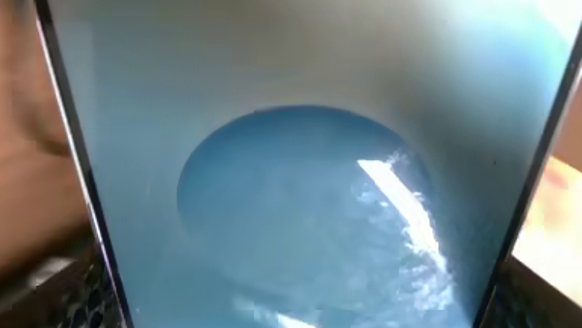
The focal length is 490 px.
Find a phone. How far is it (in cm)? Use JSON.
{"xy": [318, 52], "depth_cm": 6.9}
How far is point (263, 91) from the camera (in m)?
0.071
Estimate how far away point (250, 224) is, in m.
0.084
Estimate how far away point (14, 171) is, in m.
0.319
